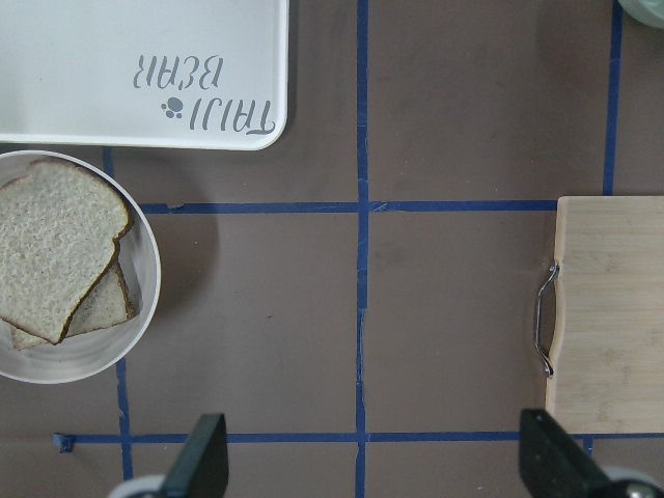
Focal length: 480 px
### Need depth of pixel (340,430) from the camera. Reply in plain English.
Roughly 49.8 centimeters.

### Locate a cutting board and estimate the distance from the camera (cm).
(613,310), 46.6 centimeters

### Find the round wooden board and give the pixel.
I'd need a view that shows the round wooden board, and this one doesn't.

